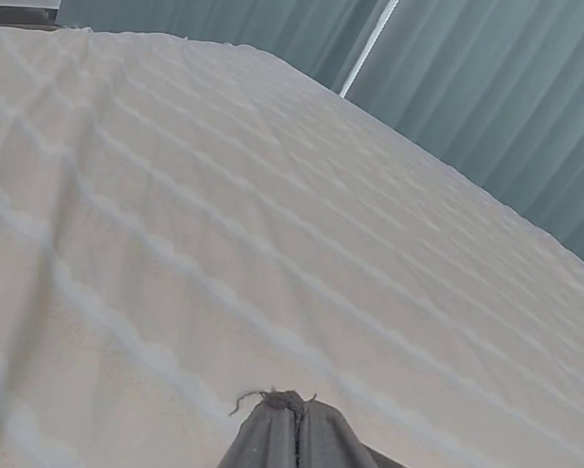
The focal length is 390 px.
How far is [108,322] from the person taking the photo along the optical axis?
21.0cm

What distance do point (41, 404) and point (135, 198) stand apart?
189mm

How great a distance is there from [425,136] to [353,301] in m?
1.21

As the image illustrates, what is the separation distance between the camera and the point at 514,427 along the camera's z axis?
0.980 ft

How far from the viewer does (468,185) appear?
3.171 feet

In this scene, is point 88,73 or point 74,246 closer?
point 74,246

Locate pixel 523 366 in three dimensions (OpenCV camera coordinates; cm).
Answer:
(26.0, 15.2, 38.7)

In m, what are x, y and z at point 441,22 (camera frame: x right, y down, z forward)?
(0.533, -0.743, 1.200)

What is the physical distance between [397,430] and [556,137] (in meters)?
1.40

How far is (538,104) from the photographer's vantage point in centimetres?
119.6

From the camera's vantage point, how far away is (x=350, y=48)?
1.34m

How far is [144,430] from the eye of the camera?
17.4 centimetres

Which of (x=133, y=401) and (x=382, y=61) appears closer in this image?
(x=133, y=401)

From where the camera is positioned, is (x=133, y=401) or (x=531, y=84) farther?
(x=531, y=84)

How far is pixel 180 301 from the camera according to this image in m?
0.25

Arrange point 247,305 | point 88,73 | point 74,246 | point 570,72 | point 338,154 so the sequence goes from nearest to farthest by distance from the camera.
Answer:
1. point 74,246
2. point 247,305
3. point 88,73
4. point 338,154
5. point 570,72

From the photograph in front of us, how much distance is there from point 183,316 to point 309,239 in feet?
0.57

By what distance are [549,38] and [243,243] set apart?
4.559ft

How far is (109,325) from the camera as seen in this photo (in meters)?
0.21

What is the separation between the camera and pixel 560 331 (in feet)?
1.69

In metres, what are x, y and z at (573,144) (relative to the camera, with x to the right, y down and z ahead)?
(1.034, -0.316, 1.203)

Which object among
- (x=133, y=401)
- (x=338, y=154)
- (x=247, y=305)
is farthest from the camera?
(x=338, y=154)

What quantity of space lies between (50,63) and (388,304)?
1.611 feet
